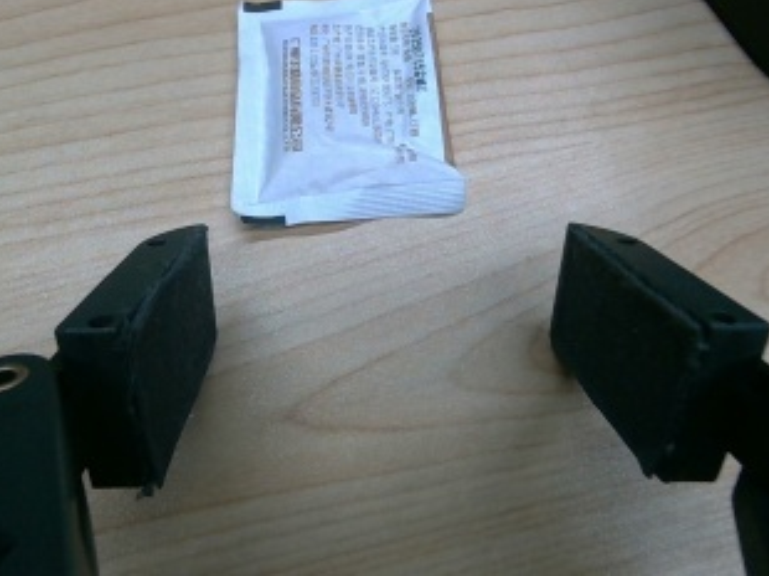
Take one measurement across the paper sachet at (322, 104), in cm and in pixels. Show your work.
Actual size: about 4.7 cm
Opposite edges: (237, 111), (440, 96)
Size in pixels = sqrt((440 - 237)^2 + (111 - 96)^2) = 204 px
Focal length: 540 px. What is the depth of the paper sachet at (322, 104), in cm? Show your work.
Distance = focal length * actual size / size in pixels = 540 * 4.7 / 204 = 12.4 cm
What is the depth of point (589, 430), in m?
0.097
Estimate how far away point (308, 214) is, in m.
0.114
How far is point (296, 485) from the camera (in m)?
0.092
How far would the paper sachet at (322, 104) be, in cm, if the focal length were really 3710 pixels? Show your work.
Distance = focal length * actual size / size in pixels = 3710 * 4.7 / 204 = 85.5 cm
